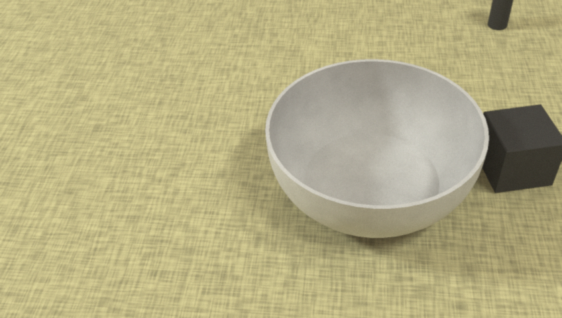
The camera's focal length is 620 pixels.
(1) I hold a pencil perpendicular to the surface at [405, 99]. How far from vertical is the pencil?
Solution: 70 degrees
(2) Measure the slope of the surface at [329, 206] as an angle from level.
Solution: 89 degrees
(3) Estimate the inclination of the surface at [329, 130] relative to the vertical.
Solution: 46 degrees
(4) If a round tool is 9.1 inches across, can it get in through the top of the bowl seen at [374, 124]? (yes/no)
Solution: No
